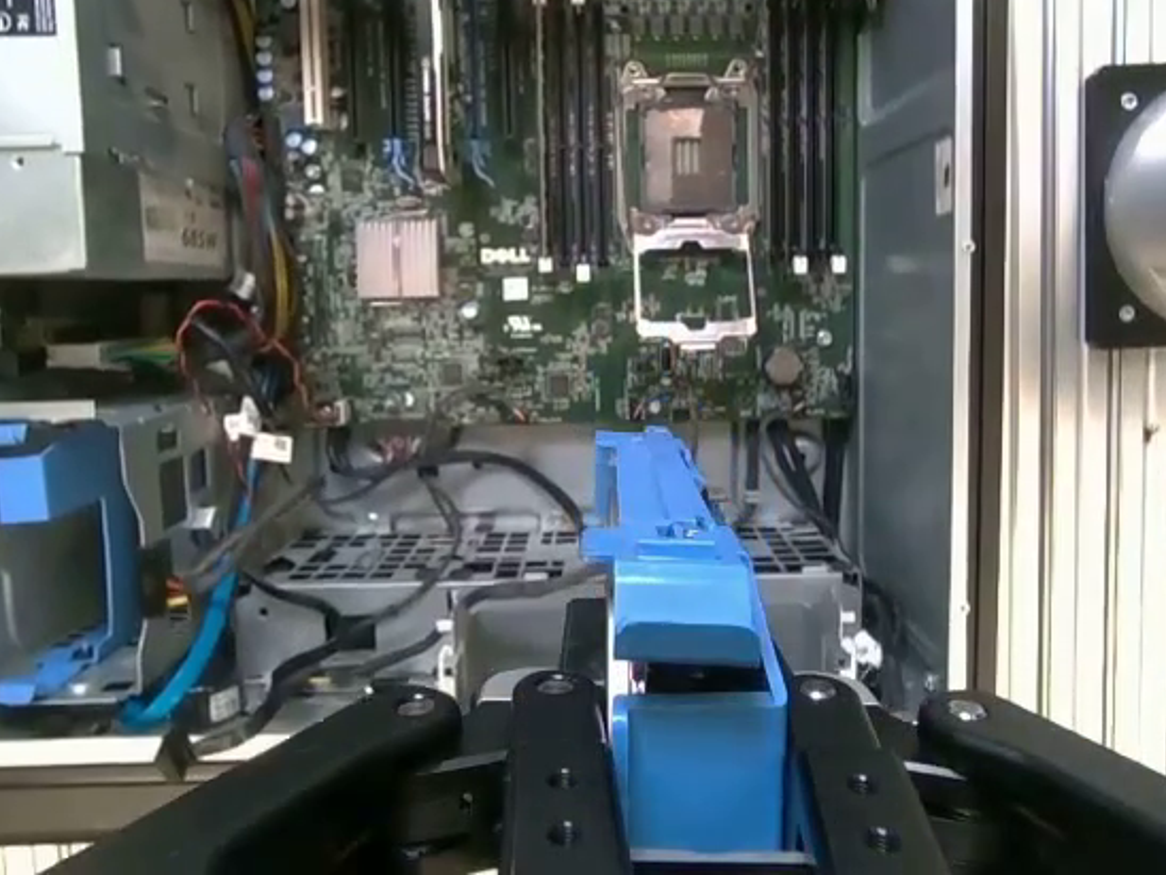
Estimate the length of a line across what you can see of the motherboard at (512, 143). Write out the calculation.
Real size ~ 30.9 cm
Opposite edges: (285, 147), (853, 139)
Size in the image = sqrt((853 - 285)**2 + (147 - 139)**2) = 568 px
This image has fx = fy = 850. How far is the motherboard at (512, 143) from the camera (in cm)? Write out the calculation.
Depth = focal length * real size / size in the image = 850 * 30.9 / 568 = 46.2 cm
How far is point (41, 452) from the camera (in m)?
0.335
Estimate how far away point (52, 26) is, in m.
0.310
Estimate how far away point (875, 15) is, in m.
0.441
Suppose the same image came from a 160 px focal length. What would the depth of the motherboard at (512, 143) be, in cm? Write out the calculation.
Depth = focal length * real size / size in the image = 160 * 30.9 / 568 = 8.7 cm
